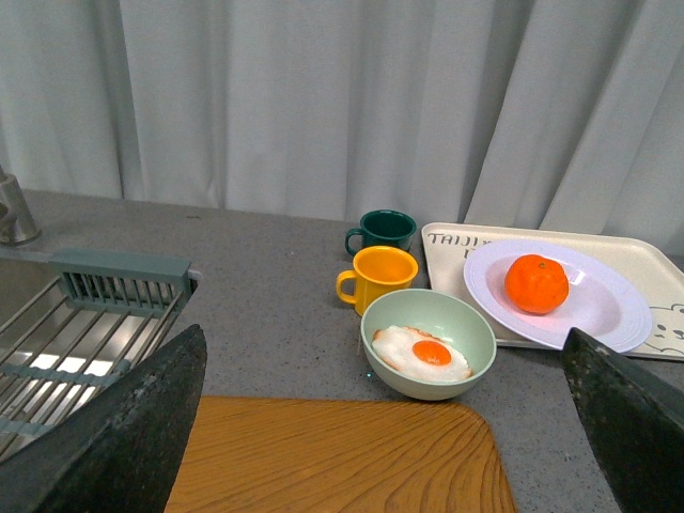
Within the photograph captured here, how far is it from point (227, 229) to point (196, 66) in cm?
24.5

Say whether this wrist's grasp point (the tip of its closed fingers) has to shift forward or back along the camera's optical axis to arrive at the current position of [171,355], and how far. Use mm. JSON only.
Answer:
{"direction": "back", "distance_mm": 18}

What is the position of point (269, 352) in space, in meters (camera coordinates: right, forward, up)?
(-0.079, 0.469, -0.098)

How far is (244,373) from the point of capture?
44.2 centimetres

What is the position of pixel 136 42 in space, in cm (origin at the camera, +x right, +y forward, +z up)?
(-28.6, 59.0, 30.8)

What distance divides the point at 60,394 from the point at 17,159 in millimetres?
488

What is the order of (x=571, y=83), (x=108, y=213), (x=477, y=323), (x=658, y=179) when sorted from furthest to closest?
(x=108, y=213), (x=658, y=179), (x=571, y=83), (x=477, y=323)

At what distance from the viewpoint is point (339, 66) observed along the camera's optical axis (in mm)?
588

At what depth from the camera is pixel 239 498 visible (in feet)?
1.062

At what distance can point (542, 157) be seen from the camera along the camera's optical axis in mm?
641

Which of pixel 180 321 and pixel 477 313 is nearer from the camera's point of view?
pixel 477 313

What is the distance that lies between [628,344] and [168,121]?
2.270 ft

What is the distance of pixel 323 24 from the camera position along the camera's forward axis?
561 mm

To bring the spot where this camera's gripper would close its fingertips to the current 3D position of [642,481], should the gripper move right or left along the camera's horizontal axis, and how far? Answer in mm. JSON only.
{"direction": "right", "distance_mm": 44}

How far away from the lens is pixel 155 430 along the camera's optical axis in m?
0.076

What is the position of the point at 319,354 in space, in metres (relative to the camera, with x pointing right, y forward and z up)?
(-0.025, 0.468, -0.100)

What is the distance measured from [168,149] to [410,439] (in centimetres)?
57.4

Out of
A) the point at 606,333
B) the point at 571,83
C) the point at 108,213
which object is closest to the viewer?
the point at 606,333

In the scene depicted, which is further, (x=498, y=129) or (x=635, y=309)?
(x=498, y=129)

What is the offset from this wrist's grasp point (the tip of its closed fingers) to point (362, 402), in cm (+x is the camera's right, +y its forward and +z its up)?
(1.0, 30.4, -11.5)

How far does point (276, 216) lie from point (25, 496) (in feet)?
2.278

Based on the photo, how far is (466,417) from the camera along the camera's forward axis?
0.399m

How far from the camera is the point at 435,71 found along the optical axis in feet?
1.887

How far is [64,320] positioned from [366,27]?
0.578 meters

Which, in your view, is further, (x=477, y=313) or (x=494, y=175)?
(x=494, y=175)

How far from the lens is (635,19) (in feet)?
1.682

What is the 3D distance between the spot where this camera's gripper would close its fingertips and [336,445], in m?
0.298
